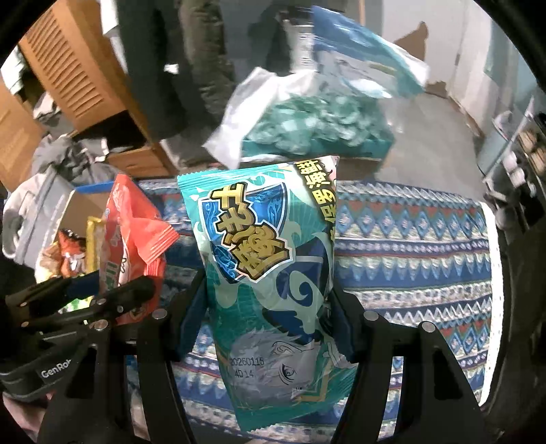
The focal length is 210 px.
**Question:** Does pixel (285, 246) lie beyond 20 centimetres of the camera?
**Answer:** no

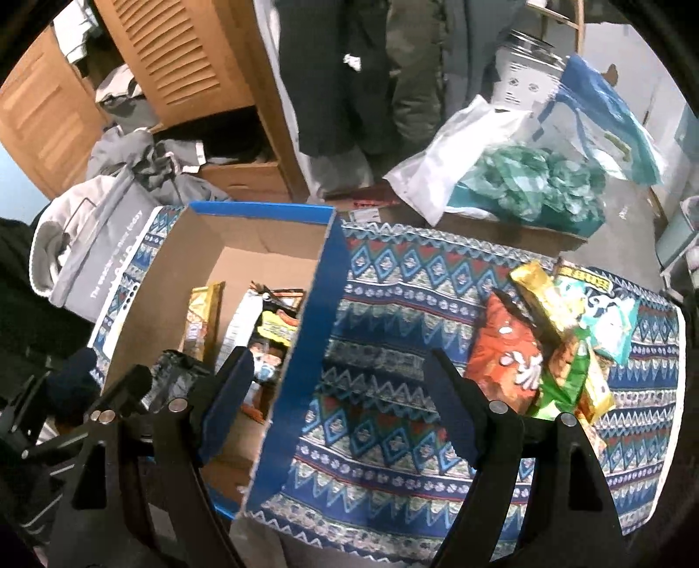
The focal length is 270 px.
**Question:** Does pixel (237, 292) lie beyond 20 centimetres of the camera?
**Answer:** yes

